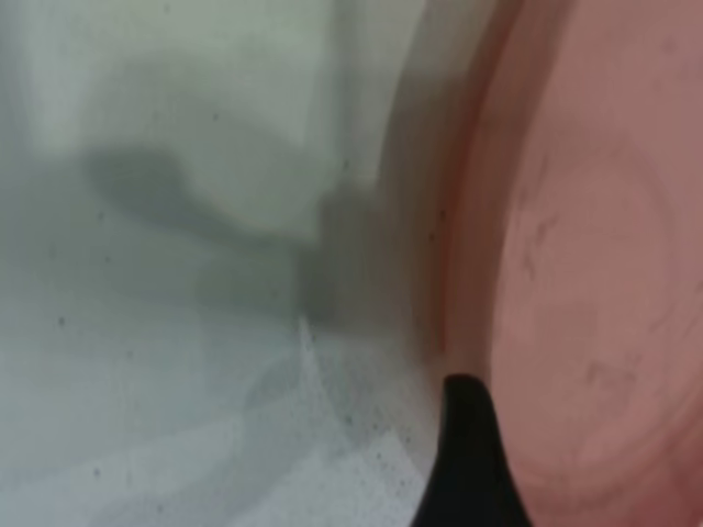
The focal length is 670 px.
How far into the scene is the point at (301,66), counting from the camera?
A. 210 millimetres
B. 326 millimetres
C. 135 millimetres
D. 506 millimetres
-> C. 135 millimetres
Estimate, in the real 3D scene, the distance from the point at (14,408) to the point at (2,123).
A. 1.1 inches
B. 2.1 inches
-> B. 2.1 inches
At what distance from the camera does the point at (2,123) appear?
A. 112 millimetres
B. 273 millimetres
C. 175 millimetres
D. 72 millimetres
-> A. 112 millimetres
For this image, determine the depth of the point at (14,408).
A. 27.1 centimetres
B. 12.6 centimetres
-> B. 12.6 centimetres
